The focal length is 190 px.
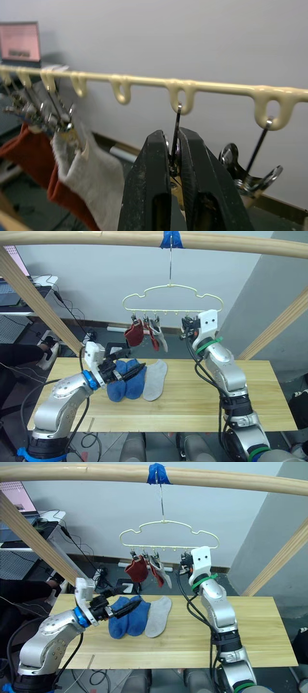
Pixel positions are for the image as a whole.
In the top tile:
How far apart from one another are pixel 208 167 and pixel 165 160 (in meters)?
0.016

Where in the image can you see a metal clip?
(176, 126)

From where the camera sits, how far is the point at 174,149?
9.4 cm

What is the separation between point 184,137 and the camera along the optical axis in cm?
8.5

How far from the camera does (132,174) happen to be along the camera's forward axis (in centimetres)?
7.0

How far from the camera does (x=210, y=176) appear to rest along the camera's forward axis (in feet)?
0.214

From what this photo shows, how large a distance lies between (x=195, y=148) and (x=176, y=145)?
0.060 feet

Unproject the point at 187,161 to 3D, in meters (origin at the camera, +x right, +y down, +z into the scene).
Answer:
(0.013, 0.019, 0.075)

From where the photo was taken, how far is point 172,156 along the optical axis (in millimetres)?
94

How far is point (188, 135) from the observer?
8.6cm

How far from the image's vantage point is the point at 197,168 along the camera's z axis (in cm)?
6.8

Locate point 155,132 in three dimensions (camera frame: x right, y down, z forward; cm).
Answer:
(0.1, 0.9, 9.2)

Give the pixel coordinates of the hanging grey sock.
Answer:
[91, 173]

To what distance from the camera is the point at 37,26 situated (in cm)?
91.3
